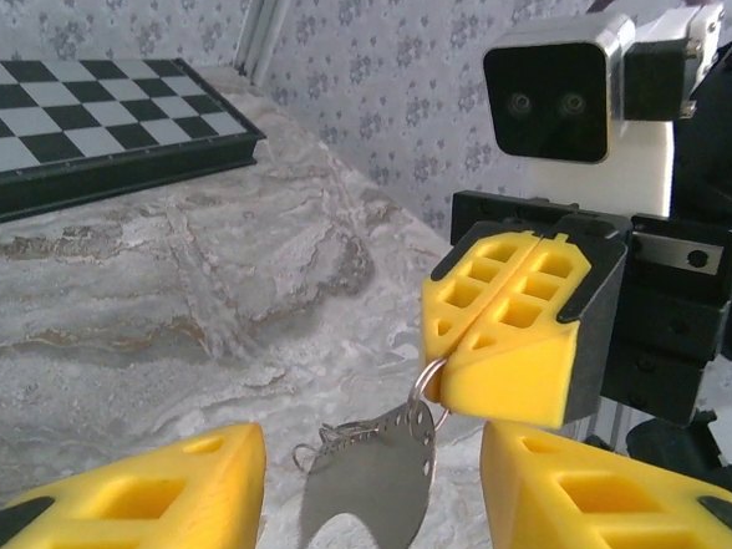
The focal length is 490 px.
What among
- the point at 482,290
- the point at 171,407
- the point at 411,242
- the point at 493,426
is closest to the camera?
the point at 493,426

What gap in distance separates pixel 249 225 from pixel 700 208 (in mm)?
434

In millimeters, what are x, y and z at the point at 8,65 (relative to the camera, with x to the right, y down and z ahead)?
(-363, -212, 486)

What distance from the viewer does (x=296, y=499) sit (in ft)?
1.186

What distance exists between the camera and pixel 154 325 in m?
0.408

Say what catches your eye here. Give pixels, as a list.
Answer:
- keyring [377,472]

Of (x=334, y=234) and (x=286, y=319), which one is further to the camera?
(x=334, y=234)

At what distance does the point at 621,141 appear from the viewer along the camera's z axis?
165 millimetres

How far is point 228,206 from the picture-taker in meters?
0.550

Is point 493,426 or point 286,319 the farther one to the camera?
point 286,319

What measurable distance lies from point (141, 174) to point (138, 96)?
116mm

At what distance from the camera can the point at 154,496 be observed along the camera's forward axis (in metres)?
0.073

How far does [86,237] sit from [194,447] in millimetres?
427

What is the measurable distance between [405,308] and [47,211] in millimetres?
370

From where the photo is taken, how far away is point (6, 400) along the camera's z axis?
1.055ft

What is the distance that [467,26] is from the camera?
0.658 meters

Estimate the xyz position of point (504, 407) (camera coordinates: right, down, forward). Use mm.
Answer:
(39, 37, 136)

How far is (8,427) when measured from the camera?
31.1cm
